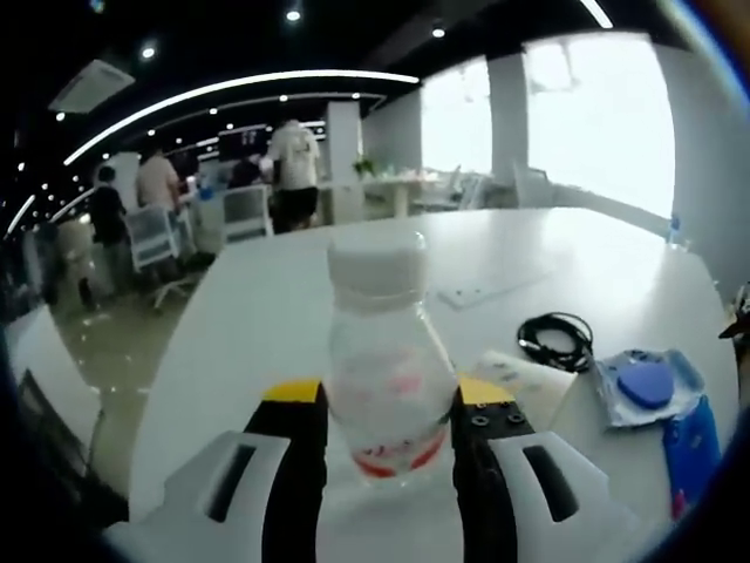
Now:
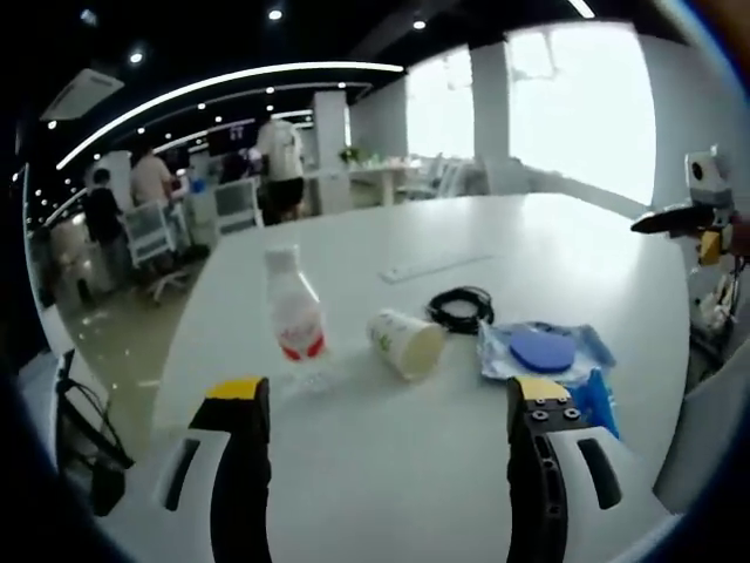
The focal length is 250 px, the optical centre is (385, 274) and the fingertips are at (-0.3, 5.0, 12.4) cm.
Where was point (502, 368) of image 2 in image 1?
[623, 413]
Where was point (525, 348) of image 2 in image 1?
[635, 384]
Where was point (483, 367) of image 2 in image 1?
[610, 415]
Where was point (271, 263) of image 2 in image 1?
[336, 278]
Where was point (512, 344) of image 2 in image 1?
[622, 380]
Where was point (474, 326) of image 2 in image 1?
[577, 363]
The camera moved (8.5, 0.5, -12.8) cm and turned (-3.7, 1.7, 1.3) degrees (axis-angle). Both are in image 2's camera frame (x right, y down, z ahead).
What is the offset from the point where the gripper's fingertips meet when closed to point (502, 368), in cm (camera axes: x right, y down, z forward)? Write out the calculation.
Match in image 1: (623, 413)
Lens distortion: too large to triangulate
Estimated depth ≈ 26.6 cm
Right of the camera ≈ 14.3 cm
Down from the camera ≈ 11.5 cm
From the fingertips = (right, down, depth) - fingertips = (14.3, 11.5, 26.6) - (-0.3, 5.0, 12.4) = (14.6, 6.5, 14.2) cm
Would the fingertips close on that exact spot? no
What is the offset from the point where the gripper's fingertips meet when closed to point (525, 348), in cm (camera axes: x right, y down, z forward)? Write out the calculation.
Match in image 1: (635, 384)
Lens distortion: too large to triangulate
Estimated depth ≈ 28.9 cm
Right of the camera ≈ 19.0 cm
Down from the camera ≈ 10.1 cm
From the fingertips = (right, down, depth) - fingertips = (19.0, 10.1, 28.9) - (-0.3, 5.0, 12.4) = (19.3, 5.1, 16.5) cm
Would the fingertips close on that exact spot? no
